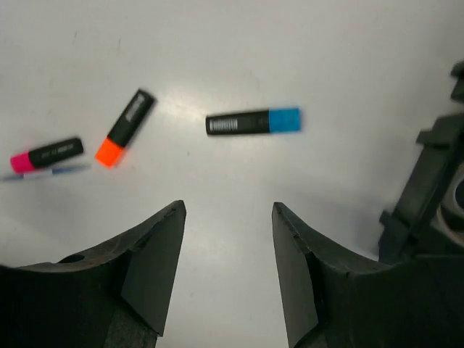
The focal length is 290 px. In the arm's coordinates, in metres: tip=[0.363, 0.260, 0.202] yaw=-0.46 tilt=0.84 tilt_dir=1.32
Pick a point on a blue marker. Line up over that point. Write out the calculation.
Blue marker: at (272, 119)
Where the gripper would land: (270, 180)
Offset right in the picture ≈ 0.004 m
Offset up in the picture ≈ 0.066 m
Picture right, in the arm's axes = (cos(yaw), sin(yaw)) = (cos(-0.46), sin(-0.46)) = (0.896, -0.444)
Picture up, in the arm's axes = (-sin(yaw), cos(yaw)) = (0.444, 0.896)
Move = offset right × picture right + offset up × picture up = 0.004 × (0.896, -0.444) + 0.066 × (0.444, 0.896) = (0.033, 0.057) m
Goal = tip + move = (0.363, 0.260) + (0.033, 0.057) = (0.396, 0.317) m
Distance to move = √(0.033² + 0.057²) = 0.066 m
Already lined up (within 0.02 m)? 0.066 ≥ 0.02, so no
